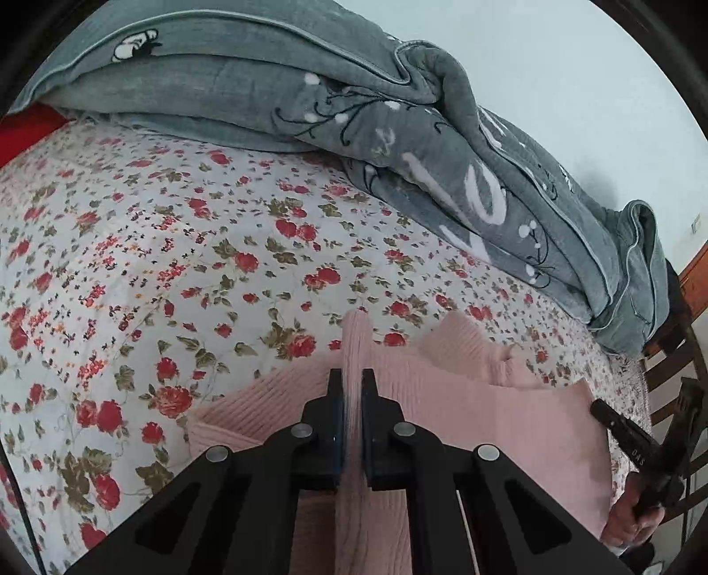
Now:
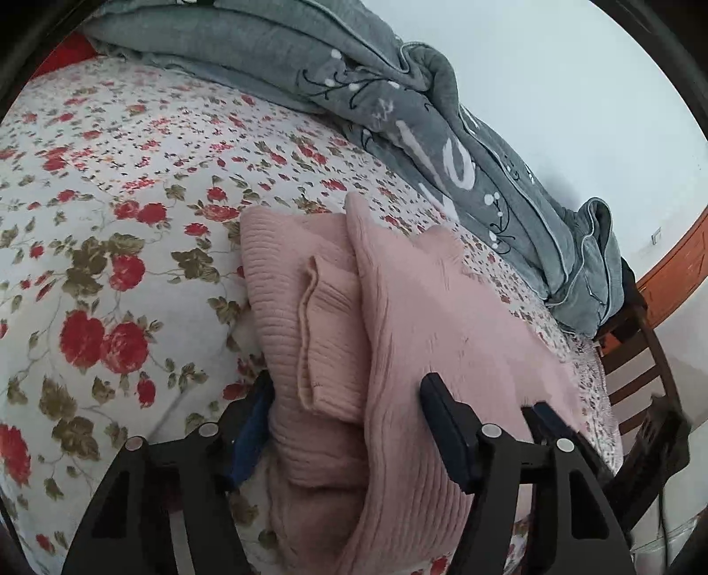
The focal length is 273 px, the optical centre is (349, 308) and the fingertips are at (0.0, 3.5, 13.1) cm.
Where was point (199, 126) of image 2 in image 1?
[146, 242]
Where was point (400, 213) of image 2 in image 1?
[413, 287]
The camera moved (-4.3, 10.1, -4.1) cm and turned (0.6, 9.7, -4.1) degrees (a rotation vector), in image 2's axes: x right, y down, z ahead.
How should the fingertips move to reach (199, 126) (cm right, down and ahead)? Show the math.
Match in image 1: (146, 242)
Lens distortion: noticeable, but triangulation still works here
With the camera's turn undone = (146, 242) rotated by (-0.6, -9.7, 4.1) degrees = (70, 216)
Shift in x = 70 - 199 = -129 px
Pixels from centre = 70 - 349 = -279 px
Depth = (focal length * move right - pixels from centre * move ahead) / shift = (273 * (-4.3) - (-279) * (-4.1)) / (-129) = (-1173.9 - 1143.9) / (-129) = -2317.8 / (-129) = 18.0 cm
Right of the camera: about -13.8 cm
Down from the camera: about -16.6 cm
Offset = (right, down, depth) - fingertips = (-13.8, -16.6, 18.0) - (0.0, 3.5, 13.1) = (-13.8, -20.1, 4.9) cm
Would the fingertips close on that exact spot? no
